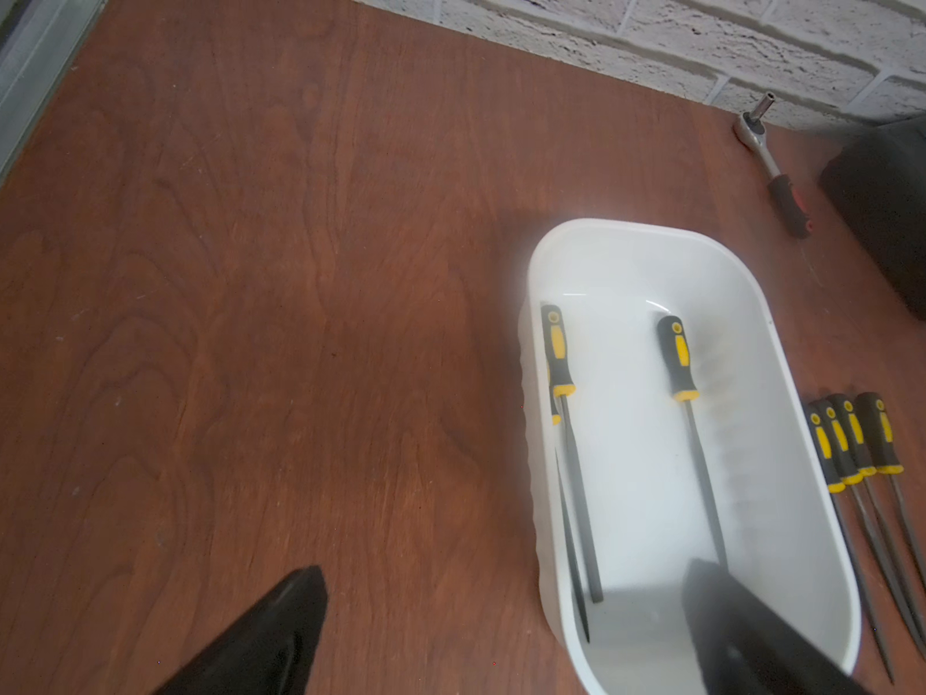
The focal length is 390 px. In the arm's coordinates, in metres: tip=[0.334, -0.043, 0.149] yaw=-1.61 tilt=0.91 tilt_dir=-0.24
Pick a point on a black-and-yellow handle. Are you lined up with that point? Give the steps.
Black-and-yellow handle: pixel (668, 329)
Spot straight below the gripper: (452, 550)
Offset right in the image ≈ 0.157 m
Offset up in the image ≈ 0.141 m
Image right, in the arm's axes = (cos(yaw), sin(yaw)) = (cos(-1.61), sin(-1.61)) = (-0.039, -0.999)
Image up, in the arm's axes = (-sin(yaw), cos(yaw)) = (0.999, -0.039)
Move = offset right × image right + offset up × image up = 0.157 × (-0.039, -0.999) + 0.141 × (0.999, -0.039) = (0.135, -0.162) m
Goal = tip + move = (0.334, -0.043) + (0.135, -0.162) = (0.469, -0.205) m
Length of the move = √(0.135² + (-0.162)²) = 0.211 m
Lined up (within 0.02 m)? 0.211 ≥ 0.02, so no
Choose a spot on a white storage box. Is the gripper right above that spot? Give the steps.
White storage box: pixel (622, 273)
Spot straight below the gripper: (452, 550)
Offset right in the image ≈ 0.121 m
Offset up in the image ≈ 0.181 m
Image right, in the arm's axes = (cos(yaw), sin(yaw)) = (cos(-1.61), sin(-1.61)) = (-0.039, -0.999)
Image up, in the arm's axes = (-sin(yaw), cos(yaw)) = (0.999, -0.039)
Move = offset right × image right + offset up × image up = 0.121 × (-0.039, -0.999) + 0.181 × (0.999, -0.039) = (0.176, -0.128) m
Goal = tip + move = (0.334, -0.043) + (0.176, -0.128) = (0.510, -0.171) m
Length of the move = √(0.176² + (-0.128)²) = 0.218 m
Lined up (within 0.02 m)? 0.218 ≥ 0.02, so no
